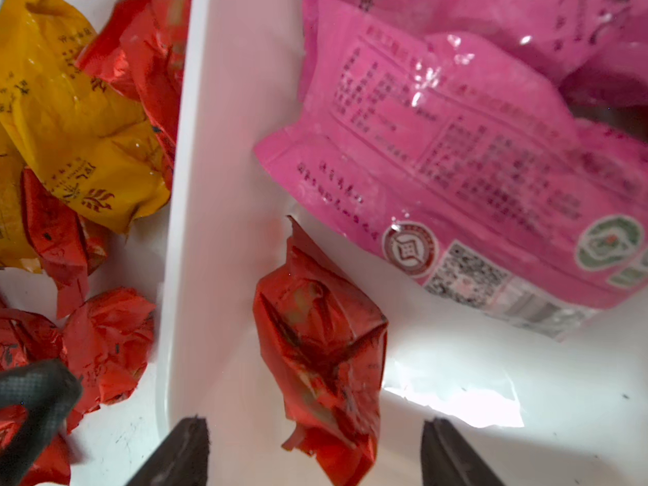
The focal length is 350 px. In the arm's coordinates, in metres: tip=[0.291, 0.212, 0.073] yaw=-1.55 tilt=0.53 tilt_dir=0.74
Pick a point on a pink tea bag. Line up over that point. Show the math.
Pink tea bag: at (534, 214)
Going straight down, the gripper lands at: (351, 396)
Error right in the picture ≈ 0.049 m
Error up in the picture ≈ 0.058 m
Picture right, in the arm's axes = (cos(yaw), sin(yaw)) = (cos(-1.55), sin(-1.55)) = (0.021, -1.000)
Picture up, in the arm's axes = (-sin(yaw), cos(yaw)) = (1.000, 0.021)
Move = error right × picture right + error up × picture up = 0.049 × (0.021, -1.000) + 0.058 × (1.000, 0.021) = (0.059, -0.048) m
Goal = tip + move = (0.291, 0.212) + (0.059, -0.048) = (0.350, 0.164) m
Distance to move = √(0.059² + (-0.048)²) = 0.076 m
Lined up to begin with (within 0.02 m)? 0.076 ≥ 0.02, so no
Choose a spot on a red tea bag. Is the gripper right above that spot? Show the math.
Red tea bag: at (322, 325)
Going straight down, the gripper lands at: (351, 396)
Error right in the picture ≈ -0.014 m
Error up in the picture ≈ 0.020 m
Picture right, in the arm's axes = (cos(yaw), sin(yaw)) = (cos(-1.55), sin(-1.55)) = (0.021, -1.000)
Picture up, in the arm's axes = (-sin(yaw), cos(yaw)) = (1.000, 0.021)
Move = error right × picture right + error up × picture up = -0.014 × (0.021, -1.000) + 0.020 × (1.000, 0.021) = (0.020, 0.014) m
Goal = tip + move = (0.291, 0.212) + (0.020, 0.014) = (0.311, 0.226) m
Distance to move = √(0.020² + 0.014²) = 0.024 m
Lined up (within 0.02 m)? 0.024 ≥ 0.02, so no
